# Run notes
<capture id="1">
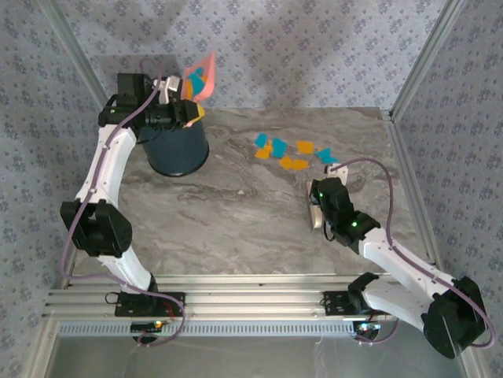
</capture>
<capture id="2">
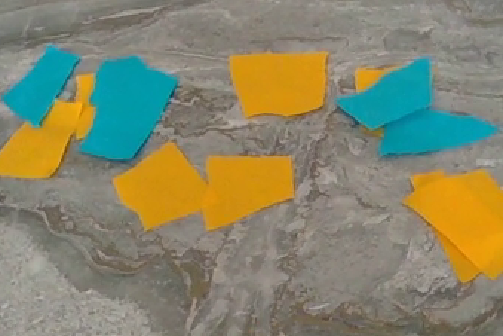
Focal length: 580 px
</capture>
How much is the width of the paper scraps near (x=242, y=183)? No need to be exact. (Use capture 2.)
5 centimeters
